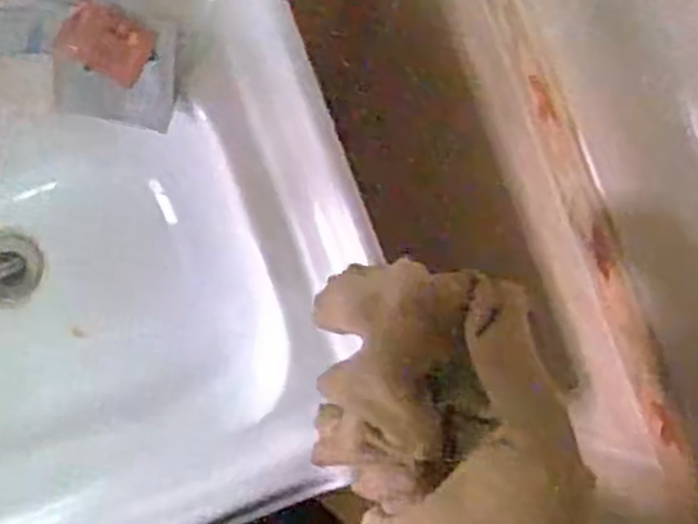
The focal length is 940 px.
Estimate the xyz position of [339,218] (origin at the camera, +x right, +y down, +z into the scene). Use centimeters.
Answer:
(-0.8, -3.3, 71.4)

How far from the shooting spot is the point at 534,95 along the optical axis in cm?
65.3

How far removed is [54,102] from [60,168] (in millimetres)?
55

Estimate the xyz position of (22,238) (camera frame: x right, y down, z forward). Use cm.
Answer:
(-27.4, -2.0, 78.1)

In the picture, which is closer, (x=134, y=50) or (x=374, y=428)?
(x=374, y=428)

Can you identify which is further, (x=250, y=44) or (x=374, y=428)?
(x=250, y=44)

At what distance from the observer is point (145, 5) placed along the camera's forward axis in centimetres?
73.6

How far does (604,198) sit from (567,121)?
5.8cm

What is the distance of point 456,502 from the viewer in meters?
0.467

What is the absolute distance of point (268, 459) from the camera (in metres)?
0.731

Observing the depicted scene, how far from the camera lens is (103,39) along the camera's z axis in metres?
0.746

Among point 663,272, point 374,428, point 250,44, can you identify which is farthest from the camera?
point 250,44

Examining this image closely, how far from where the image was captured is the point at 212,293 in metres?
0.766

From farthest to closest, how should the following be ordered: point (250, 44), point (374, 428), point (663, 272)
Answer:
point (250, 44), point (663, 272), point (374, 428)

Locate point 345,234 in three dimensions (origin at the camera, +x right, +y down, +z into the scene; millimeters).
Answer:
(-3, -21, 712)

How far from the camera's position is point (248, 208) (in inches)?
29.52

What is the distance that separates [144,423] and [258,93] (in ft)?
0.932

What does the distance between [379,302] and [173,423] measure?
334 millimetres

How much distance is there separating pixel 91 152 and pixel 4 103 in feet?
0.256

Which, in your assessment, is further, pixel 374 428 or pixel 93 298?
pixel 93 298

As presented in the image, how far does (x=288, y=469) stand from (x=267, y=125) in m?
0.267

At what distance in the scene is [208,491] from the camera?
740 millimetres

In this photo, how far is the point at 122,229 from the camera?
0.778 meters
